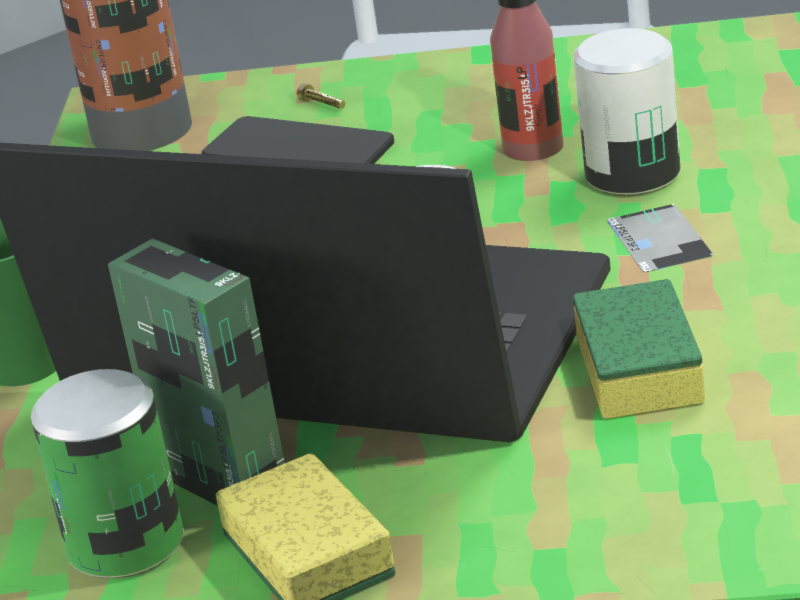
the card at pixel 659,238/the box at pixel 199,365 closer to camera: The box
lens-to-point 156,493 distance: 1.31 m
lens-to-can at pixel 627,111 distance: 1.61 m
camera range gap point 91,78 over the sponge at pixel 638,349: 0.40 m
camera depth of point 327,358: 1.40 m
